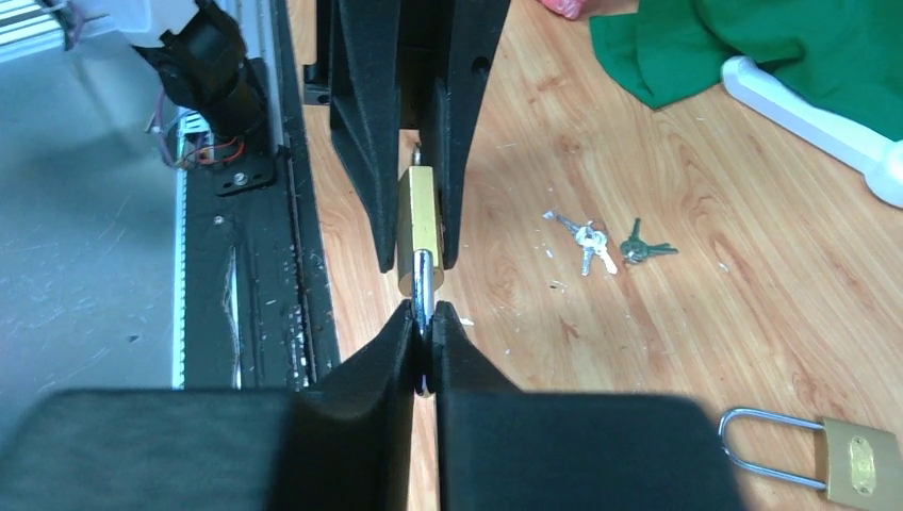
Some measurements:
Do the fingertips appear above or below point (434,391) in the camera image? above
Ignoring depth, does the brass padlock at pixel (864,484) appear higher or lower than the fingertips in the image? lower
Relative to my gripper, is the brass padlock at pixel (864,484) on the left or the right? right
